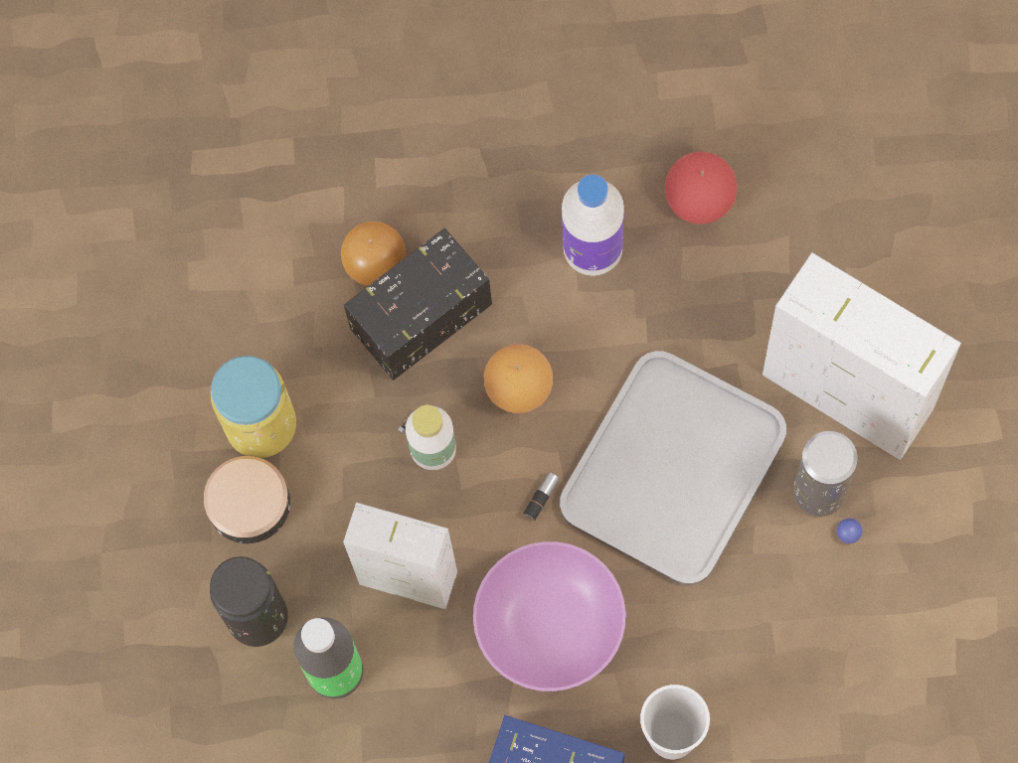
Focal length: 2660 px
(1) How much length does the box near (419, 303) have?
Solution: About 0.14 m
